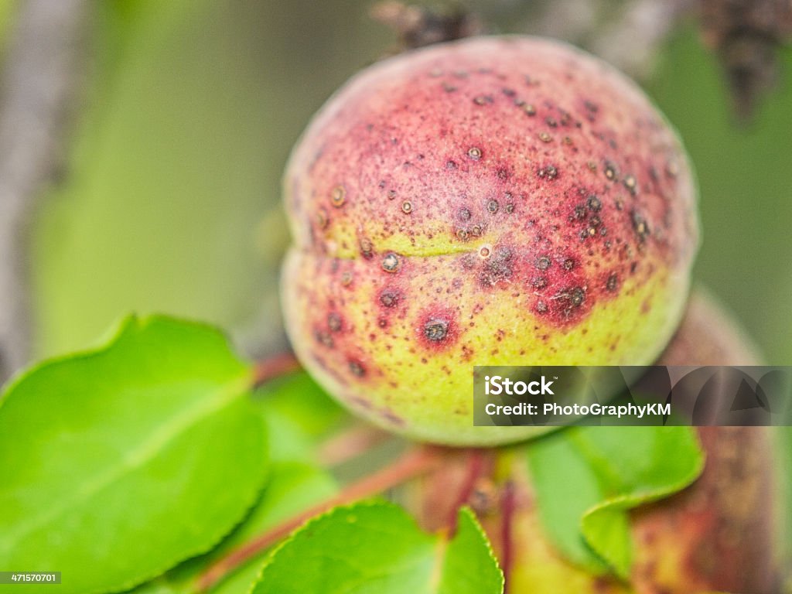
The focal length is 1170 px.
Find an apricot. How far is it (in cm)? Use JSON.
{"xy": [482, 230], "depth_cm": 11.3}
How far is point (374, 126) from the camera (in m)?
0.12
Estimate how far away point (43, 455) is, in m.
0.12
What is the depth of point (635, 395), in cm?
13.2
